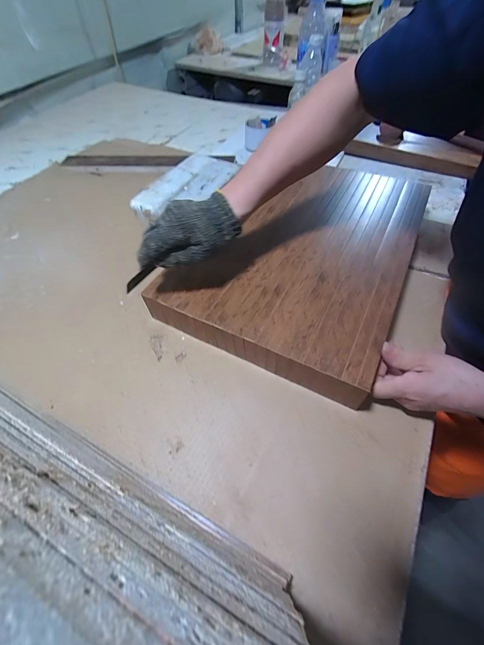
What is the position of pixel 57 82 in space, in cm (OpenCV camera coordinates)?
(-67.0, -87.4, 102.9)

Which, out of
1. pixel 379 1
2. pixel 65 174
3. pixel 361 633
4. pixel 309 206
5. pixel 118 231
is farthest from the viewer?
pixel 379 1

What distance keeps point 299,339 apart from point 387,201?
1.167 feet

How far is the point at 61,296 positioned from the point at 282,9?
1.52 metres

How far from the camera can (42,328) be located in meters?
0.46

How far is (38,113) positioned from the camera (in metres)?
0.97

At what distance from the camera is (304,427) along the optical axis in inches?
13.87

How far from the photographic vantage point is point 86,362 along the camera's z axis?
0.41m

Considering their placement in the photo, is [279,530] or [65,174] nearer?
[279,530]

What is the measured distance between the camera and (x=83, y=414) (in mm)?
376

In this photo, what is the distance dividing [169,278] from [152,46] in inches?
58.90

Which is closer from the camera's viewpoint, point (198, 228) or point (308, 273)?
point (198, 228)

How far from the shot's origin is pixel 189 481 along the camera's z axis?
32.2 cm

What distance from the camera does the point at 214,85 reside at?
139.8 cm

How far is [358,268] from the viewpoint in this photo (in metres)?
0.42

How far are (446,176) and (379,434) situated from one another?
26.68 inches

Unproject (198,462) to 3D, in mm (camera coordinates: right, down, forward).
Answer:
(-51, 165, 333)

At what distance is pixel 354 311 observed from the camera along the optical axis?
0.38 metres

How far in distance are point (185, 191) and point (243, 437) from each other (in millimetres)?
411

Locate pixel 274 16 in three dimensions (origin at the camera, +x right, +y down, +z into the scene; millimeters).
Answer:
(139, -1295, 1199)

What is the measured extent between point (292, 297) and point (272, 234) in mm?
144

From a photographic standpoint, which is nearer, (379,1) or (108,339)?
(108,339)

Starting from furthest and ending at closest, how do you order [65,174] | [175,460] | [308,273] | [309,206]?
[65,174] > [309,206] > [308,273] > [175,460]
